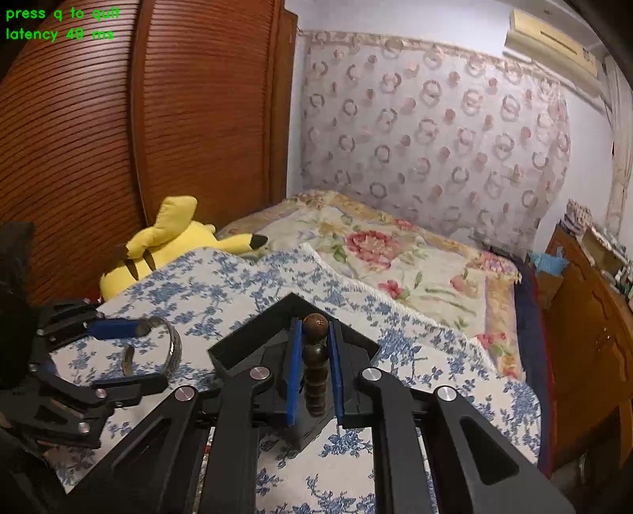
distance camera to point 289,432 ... 163 mm
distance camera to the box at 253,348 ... 279 mm
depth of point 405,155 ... 1683 mm
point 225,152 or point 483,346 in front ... point 483,346
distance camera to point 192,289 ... 366 mm
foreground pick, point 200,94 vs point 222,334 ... point 222,334
